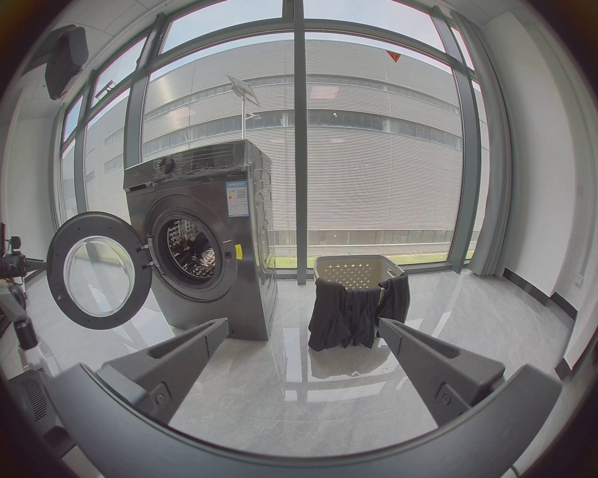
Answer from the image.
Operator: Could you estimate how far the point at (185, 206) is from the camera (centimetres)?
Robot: 49.5 cm.
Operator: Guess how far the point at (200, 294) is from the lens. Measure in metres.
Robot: 0.607 m.
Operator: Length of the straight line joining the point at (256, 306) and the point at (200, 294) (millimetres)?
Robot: 251 mm.
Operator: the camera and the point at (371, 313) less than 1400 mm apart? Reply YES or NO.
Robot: YES.
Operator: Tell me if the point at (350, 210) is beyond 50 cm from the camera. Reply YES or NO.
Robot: YES.
